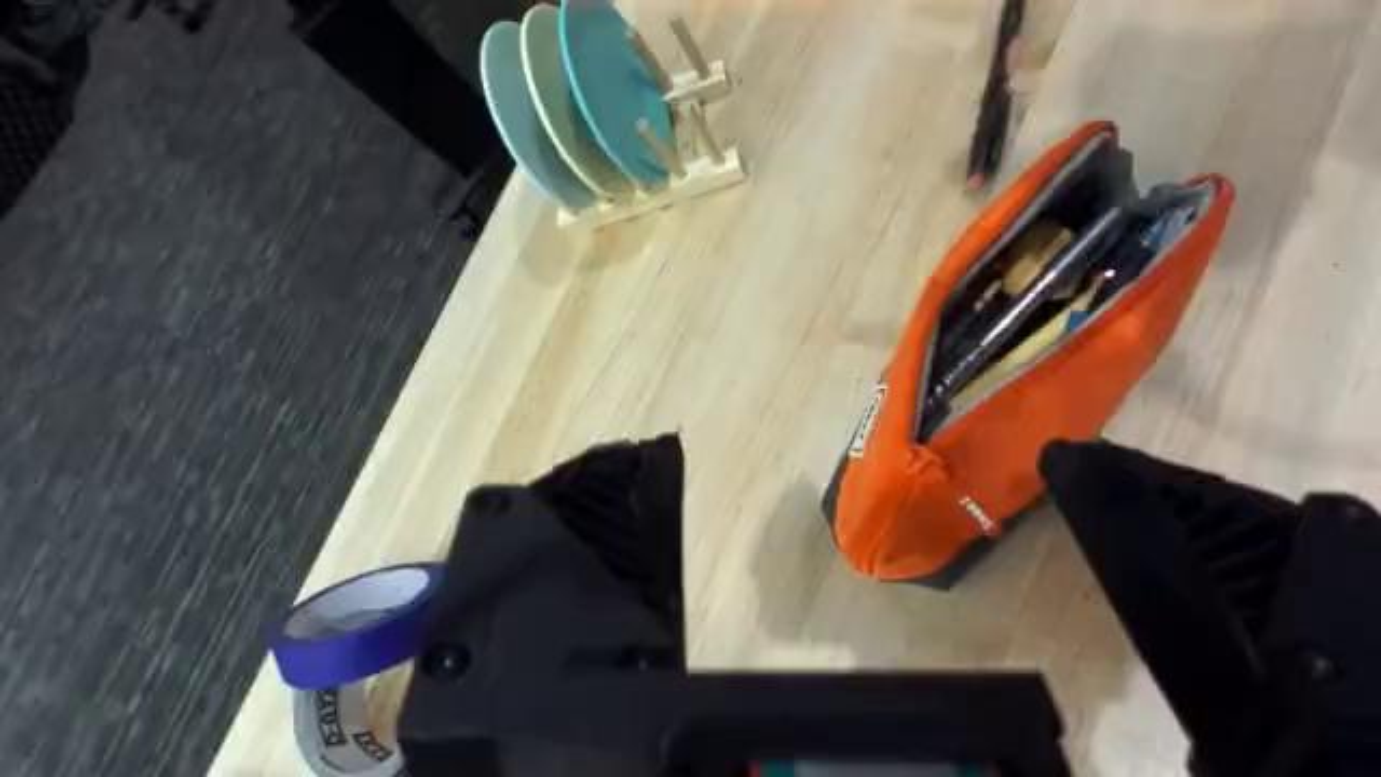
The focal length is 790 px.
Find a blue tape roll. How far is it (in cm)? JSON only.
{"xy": [318, 650], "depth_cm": 40.1}
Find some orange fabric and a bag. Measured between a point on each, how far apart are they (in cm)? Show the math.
Orange fabric: at (909, 525), depth: about 33.1 cm
Bag: at (1062, 283), depth: about 37.5 cm
Offset in the image plane: about 13.8 cm
Depth offset = 37.5 - 33.1 = 4.4 cm
Distance = sqrt(offset in the image plane^2 + depth offset^2) = sqrt(13.8^2 + 4.4^2) = 14.5 cm
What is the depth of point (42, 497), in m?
1.97
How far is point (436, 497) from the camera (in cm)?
50.9
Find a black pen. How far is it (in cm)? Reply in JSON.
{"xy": [995, 108], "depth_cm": 43.5}
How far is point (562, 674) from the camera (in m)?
0.10
